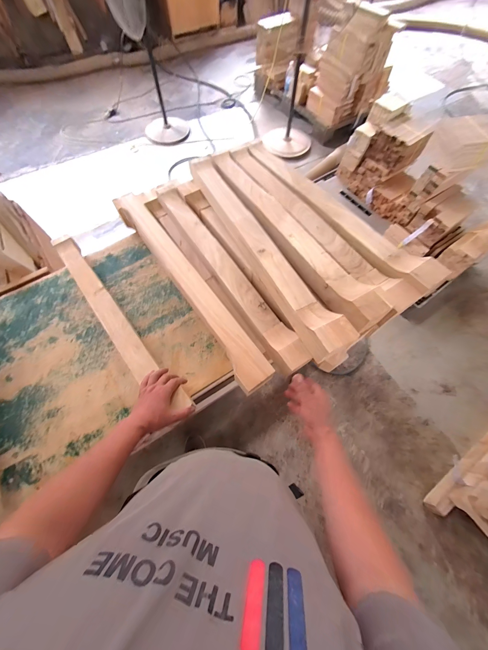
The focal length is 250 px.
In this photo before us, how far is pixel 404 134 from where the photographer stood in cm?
167.3

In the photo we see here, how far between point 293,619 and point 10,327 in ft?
3.212

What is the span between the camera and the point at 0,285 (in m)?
0.860

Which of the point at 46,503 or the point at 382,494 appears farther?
the point at 382,494

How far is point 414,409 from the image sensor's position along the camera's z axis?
1.531 m

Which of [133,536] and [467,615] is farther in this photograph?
[467,615]

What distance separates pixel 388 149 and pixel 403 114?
33.4 centimetres

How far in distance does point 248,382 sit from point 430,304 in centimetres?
172.0

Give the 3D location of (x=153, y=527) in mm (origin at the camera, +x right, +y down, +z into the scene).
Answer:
(-86, 193, 239)

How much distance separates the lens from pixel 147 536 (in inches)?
9.05

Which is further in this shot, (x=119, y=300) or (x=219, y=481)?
(x=119, y=300)

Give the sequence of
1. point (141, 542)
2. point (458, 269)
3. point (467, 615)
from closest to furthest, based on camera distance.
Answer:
point (141, 542) → point (467, 615) → point (458, 269)

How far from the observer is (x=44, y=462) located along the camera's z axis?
0.625m

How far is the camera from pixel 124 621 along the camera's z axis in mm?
167

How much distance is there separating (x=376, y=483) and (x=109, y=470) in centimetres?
145.3

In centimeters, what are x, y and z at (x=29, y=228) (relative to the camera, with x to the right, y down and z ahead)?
(-104.2, -46.8, 122.4)

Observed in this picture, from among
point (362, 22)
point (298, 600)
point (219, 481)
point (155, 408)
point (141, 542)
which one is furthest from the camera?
point (362, 22)

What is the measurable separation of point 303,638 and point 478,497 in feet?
4.876

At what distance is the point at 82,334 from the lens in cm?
77.2

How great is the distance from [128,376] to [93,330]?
19.9 centimetres

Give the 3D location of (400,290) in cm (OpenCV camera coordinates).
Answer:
(35.3, -7.7, 56.7)

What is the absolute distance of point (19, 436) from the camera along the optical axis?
2.117 feet

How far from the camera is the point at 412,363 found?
66.56 inches
